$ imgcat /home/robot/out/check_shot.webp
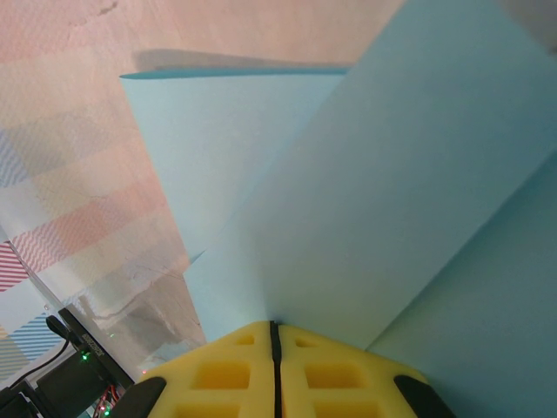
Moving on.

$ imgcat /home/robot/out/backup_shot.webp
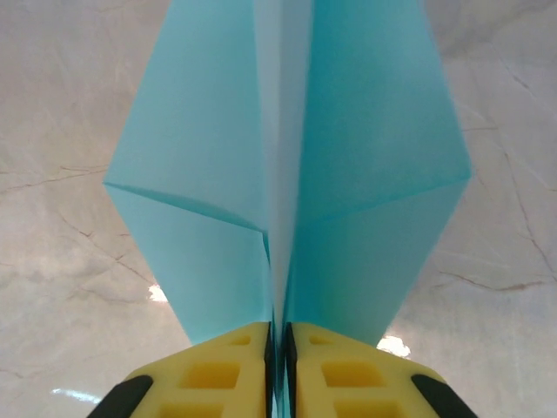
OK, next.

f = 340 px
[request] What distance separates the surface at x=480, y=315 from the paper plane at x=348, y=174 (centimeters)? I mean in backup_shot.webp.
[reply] About 6.3 centimetres.
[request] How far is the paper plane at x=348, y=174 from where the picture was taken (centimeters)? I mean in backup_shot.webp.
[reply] About 10.8 centimetres.
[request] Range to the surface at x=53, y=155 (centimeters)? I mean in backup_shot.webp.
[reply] About 12.7 centimetres.
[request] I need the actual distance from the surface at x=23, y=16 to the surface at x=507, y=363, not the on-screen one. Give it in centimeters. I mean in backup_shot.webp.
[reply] About 20.3 centimetres.
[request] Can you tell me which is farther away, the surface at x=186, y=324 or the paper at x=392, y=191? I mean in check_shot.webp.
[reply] The surface at x=186, y=324.
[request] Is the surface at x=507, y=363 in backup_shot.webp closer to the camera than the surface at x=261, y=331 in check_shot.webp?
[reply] No.
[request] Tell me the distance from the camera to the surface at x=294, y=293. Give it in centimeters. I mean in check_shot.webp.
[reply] About 7.7 centimetres.
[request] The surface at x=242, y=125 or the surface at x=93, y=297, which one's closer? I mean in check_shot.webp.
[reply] The surface at x=242, y=125.
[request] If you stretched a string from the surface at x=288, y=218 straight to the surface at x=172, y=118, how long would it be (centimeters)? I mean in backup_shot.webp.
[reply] About 5.1 centimetres.
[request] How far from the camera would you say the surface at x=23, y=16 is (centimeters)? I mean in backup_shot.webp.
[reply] About 12.0 centimetres.
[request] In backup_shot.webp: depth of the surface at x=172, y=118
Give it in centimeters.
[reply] About 11.4 centimetres.
